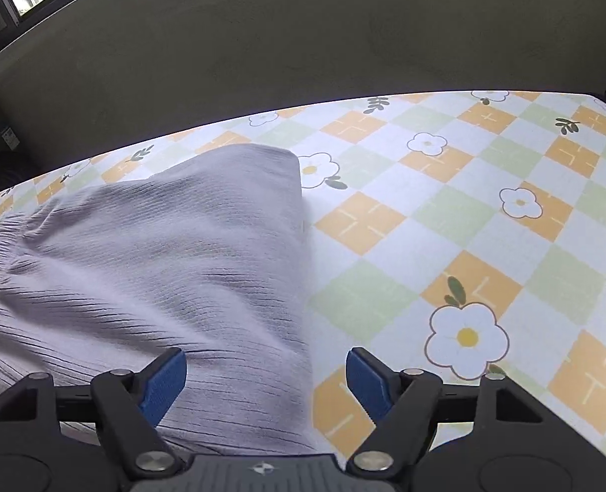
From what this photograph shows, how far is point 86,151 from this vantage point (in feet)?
3.96

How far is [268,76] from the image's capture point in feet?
3.30

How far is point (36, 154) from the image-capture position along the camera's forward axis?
120.9cm

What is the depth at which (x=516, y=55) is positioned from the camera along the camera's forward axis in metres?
0.86

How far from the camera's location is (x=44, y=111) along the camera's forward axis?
107.3 cm

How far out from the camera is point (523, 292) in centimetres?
22.9

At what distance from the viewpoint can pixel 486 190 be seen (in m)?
0.30

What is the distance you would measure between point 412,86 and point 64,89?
1.14 m

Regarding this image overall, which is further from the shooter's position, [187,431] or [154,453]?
[187,431]

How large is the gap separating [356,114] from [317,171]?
0.369 ft

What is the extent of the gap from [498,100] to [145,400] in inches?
18.70

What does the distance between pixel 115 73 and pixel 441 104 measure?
40.57 inches

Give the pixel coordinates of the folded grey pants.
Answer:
[166, 258]

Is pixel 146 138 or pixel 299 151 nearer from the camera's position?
pixel 299 151

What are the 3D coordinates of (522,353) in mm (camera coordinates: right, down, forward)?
(142, 66, 201)

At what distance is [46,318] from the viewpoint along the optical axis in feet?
0.59

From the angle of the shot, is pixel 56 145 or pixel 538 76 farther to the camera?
pixel 56 145

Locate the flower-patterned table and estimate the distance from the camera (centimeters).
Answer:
(491, 213), 28.2 centimeters

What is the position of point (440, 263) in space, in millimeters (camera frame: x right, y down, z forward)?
(102, 12, 261)
